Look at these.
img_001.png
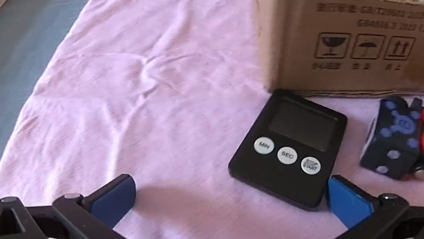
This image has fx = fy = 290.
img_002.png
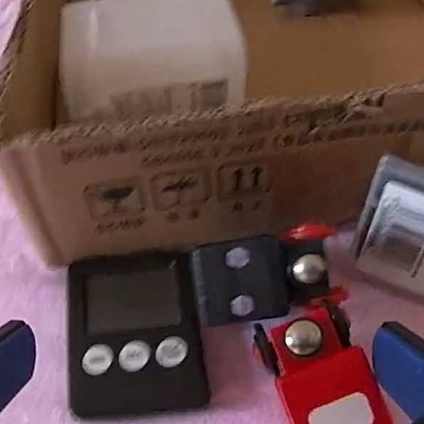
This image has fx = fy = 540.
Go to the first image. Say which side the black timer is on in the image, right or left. Right.
